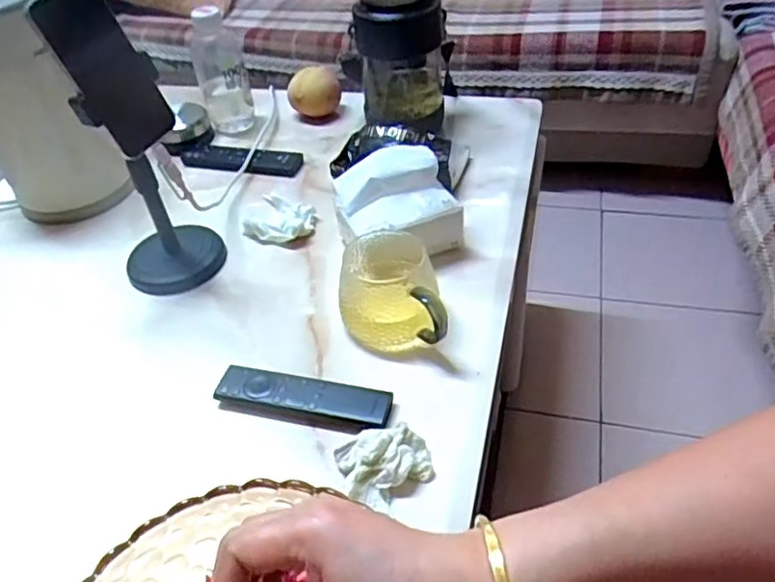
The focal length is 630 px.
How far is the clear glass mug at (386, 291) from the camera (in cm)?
60.7
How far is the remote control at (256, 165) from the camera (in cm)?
86.8
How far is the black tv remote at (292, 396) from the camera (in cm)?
55.9
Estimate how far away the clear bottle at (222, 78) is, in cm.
90.7
